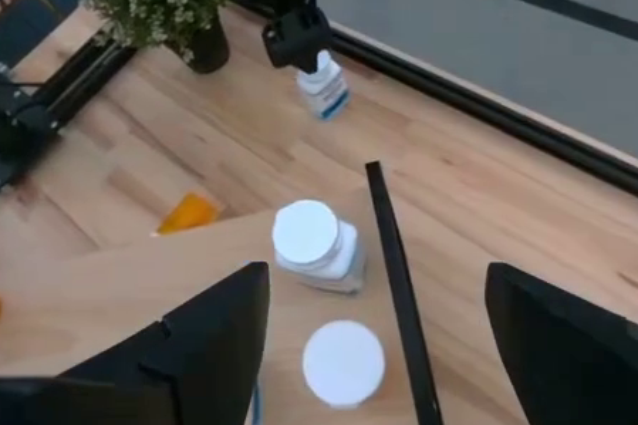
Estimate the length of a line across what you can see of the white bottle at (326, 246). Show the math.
Actual size ≈ 5.3 cm
Opposite edges: (274, 246), (360, 246)
Size in pixels = 360 - 274 = 86 px
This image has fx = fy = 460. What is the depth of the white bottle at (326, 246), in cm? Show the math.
Distance = focal length · actual size / size in pixels = 460 · 5.3 / 86 = 28.3 cm
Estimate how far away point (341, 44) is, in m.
0.611
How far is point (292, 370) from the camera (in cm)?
31.9
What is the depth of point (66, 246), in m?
0.582
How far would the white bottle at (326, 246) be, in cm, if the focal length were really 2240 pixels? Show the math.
Distance = focal length · actual size / size in pixels = 2240 · 5.3 / 86 = 138.0 cm
